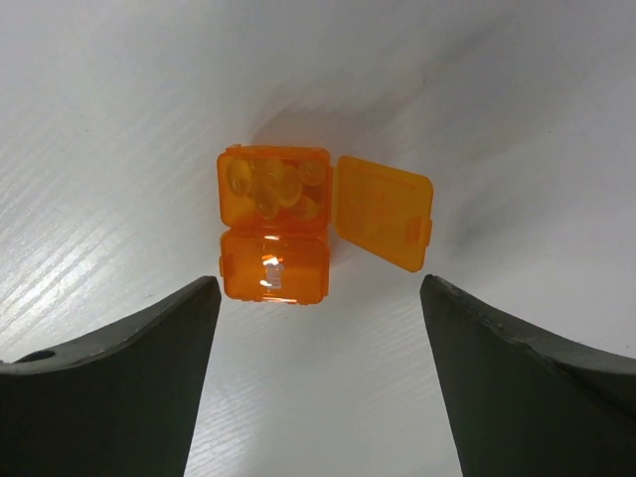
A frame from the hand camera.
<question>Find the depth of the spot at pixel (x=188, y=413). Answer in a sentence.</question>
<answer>The distance between the lens and the spot at pixel (x=188, y=413) is 115 millimeters.</answer>
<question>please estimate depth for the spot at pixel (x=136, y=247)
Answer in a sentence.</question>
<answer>The depth of the spot at pixel (x=136, y=247) is 170 millimeters.</answer>
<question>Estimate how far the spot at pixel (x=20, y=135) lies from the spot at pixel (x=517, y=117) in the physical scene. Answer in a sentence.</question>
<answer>The vector from the spot at pixel (x=517, y=117) to the spot at pixel (x=20, y=135) has a length of 193 millimeters.</answer>
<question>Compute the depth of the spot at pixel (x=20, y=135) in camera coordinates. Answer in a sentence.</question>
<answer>Relative to the camera, the spot at pixel (x=20, y=135) sits at a depth of 154 millimeters.</answer>
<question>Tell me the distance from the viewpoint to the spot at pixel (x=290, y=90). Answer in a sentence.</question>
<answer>As far as I can tell, the spot at pixel (x=290, y=90) is 142 millimeters from the camera.</answer>
